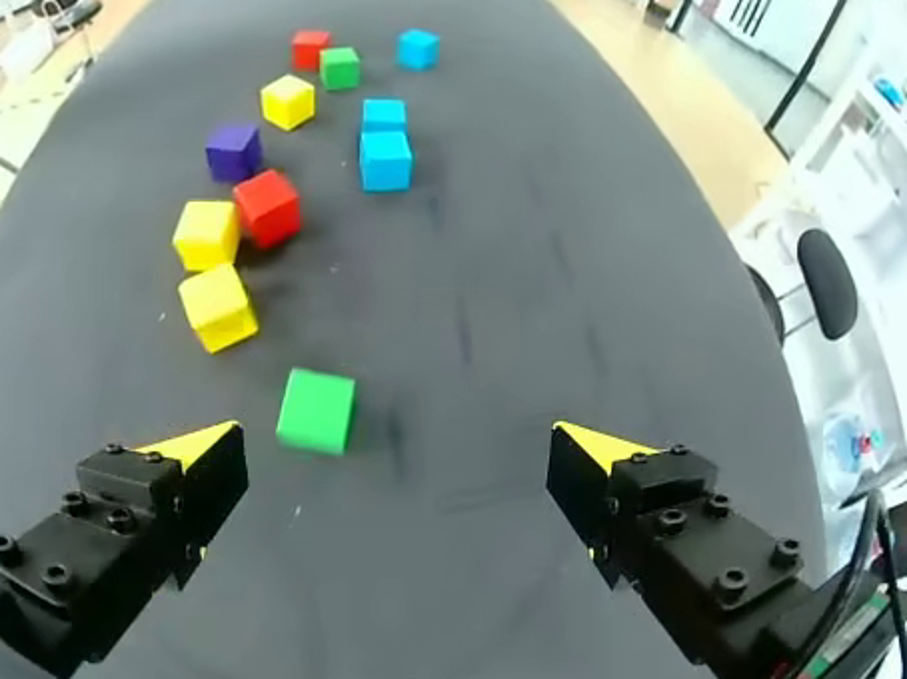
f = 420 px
[request] Does moving the green cube at <316, 400> to the image centre require decreasing its x-coordinate?
A: no
B: yes
[reply] A
[request] If this photo is mirrored horizontally, which side of the blue cube at <384, 150> will the yellow cube at <214, 300> be on, left or right?
A: right
B: left
[reply] A
[request] If the blue cube at <384, 150> and the yellow cube at <214, 300> swapped places, which way would the yellow cube at <214, 300> have to move across the image, left or right?
A: left
B: right
[reply] B
[request] With view-space z negative in front of the camera, would the blue cube at <384, 150> or the green cube at <316, 400> have a z of greater magnitude? Choose the green cube at <316, 400> or the blue cube at <384, 150>.
A: the blue cube
B: the green cube
[reply] A
[request] If the green cube at <316, 400> were pushed directly toward the centre of the photo, which way would it move in the image, left or right?
A: right
B: left
[reply] A
